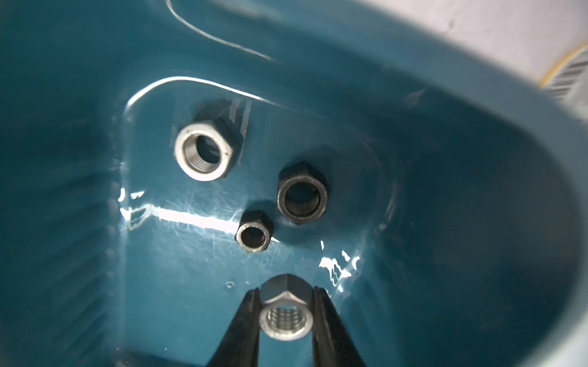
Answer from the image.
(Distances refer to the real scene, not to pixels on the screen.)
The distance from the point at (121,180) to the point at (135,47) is 6 cm.
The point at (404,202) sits 11 cm from the camera.
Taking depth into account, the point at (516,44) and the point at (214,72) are 13 cm apart.
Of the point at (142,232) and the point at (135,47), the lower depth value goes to the point at (135,47).
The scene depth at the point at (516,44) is 9 cm.
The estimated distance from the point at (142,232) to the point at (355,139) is 13 cm.
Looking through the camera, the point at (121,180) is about 11 cm away.
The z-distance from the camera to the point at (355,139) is 10 cm.
